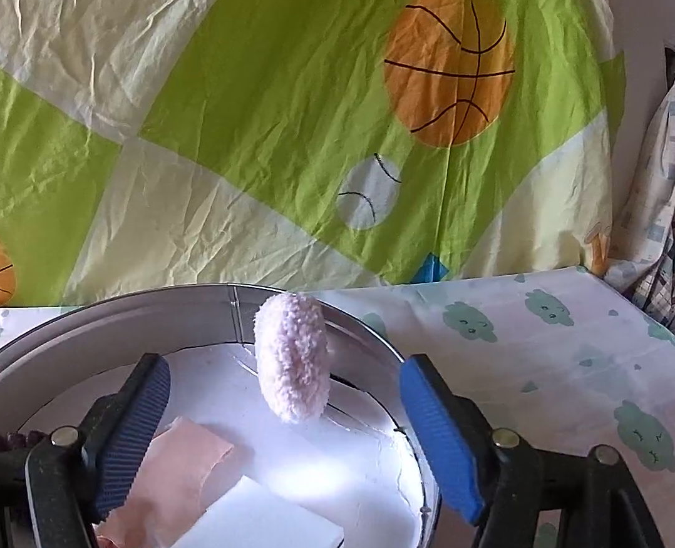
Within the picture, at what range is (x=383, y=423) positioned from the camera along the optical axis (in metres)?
0.210

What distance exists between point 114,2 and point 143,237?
0.747 feet

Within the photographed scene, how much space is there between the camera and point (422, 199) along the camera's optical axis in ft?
1.175

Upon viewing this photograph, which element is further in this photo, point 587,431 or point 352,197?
point 352,197

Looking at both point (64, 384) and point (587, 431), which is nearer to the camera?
point (587, 431)

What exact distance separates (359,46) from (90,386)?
35.8cm

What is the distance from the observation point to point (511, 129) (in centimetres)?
33.3

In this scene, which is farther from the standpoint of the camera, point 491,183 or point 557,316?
point 491,183

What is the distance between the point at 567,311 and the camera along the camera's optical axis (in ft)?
1.076

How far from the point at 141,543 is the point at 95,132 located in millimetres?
312

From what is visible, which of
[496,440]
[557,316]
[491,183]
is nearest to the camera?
[496,440]

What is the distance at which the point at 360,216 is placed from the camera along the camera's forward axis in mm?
359

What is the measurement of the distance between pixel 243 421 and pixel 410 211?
0.795ft

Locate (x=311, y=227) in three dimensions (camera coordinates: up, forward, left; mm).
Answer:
(44, 360, 24)

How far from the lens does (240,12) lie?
252 mm

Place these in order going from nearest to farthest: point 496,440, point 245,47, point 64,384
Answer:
1. point 496,440
2. point 64,384
3. point 245,47

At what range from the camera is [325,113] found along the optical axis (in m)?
0.317

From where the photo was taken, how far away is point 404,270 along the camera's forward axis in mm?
392

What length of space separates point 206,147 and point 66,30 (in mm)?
175

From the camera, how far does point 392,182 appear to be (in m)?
0.347

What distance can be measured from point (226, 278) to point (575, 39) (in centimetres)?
43.6

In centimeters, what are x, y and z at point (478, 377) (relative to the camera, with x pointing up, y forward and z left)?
(-7.6, 26.4, -10.6)

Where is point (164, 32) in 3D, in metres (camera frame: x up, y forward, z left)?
(0.195, 0.242, 0.133)
